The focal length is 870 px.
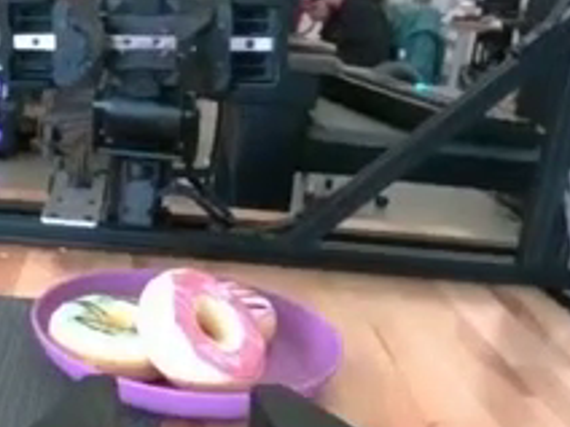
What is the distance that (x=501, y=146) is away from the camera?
35.07 inches

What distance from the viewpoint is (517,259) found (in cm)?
85.1

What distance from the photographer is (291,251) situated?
0.80m

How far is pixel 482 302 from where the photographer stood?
779mm

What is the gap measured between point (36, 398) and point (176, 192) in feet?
1.16

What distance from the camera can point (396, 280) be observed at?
2.625 ft

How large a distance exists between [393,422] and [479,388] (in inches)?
3.72

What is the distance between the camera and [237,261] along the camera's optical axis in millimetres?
796

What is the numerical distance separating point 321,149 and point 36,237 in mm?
490

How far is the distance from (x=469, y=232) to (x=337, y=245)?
0.522ft

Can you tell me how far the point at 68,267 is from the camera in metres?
0.71

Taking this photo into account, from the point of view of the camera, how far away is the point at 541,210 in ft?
2.76

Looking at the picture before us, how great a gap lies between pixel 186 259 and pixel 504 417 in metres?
0.33

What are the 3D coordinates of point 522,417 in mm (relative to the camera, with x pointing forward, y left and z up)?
(576, -146, -129)

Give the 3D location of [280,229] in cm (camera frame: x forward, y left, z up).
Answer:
(82.2, 0.7, -1.6)

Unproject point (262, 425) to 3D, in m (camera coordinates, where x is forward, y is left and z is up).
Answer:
(0.100, 0.003, -0.024)

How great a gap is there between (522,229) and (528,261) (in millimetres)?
30

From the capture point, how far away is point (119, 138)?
0.72 m
